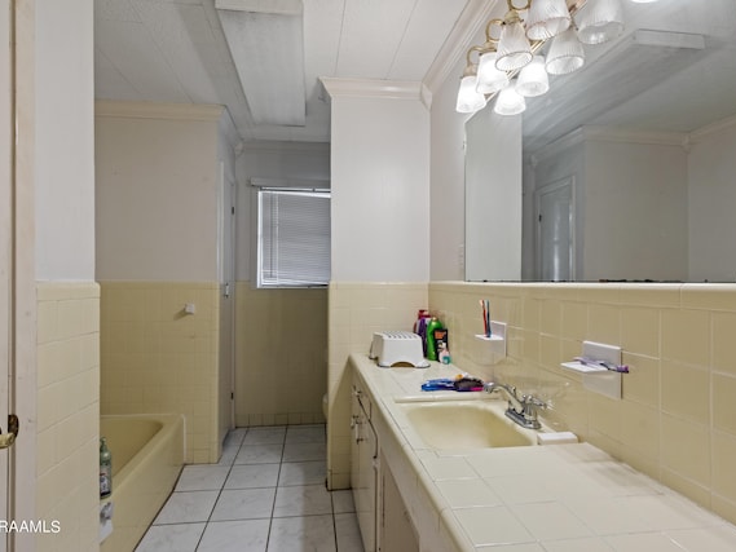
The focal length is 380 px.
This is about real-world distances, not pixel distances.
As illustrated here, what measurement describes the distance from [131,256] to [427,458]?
247 centimetres

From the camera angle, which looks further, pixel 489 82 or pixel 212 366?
pixel 212 366

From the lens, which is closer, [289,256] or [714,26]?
[714,26]

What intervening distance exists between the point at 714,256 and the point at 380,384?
1143 mm

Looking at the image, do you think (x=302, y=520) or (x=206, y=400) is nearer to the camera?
(x=302, y=520)

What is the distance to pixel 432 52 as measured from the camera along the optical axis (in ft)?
6.57

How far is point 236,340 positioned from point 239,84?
6.51 feet

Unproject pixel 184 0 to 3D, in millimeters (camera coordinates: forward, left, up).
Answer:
(1586, 777, 1163)

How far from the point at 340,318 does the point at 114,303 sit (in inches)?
61.9

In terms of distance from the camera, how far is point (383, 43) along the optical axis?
1906 millimetres

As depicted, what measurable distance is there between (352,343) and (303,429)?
135 centimetres

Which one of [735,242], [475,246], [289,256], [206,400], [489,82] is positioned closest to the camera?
[735,242]

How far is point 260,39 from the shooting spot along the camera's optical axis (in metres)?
1.74

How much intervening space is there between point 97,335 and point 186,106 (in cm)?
198

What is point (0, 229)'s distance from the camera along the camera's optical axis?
757 mm

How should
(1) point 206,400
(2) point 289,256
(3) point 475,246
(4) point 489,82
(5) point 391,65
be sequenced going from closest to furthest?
(4) point 489,82
(3) point 475,246
(5) point 391,65
(1) point 206,400
(2) point 289,256

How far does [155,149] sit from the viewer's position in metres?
2.55

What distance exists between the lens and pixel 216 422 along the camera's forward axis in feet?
8.52

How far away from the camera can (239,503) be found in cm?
213

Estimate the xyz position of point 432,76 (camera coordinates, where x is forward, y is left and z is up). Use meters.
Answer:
(2.20, -0.37, 1.15)

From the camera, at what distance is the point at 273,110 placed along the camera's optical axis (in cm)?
257

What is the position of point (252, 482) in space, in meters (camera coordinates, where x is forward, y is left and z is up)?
(2.34, 0.72, -1.28)

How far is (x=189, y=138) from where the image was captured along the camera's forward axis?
259 cm
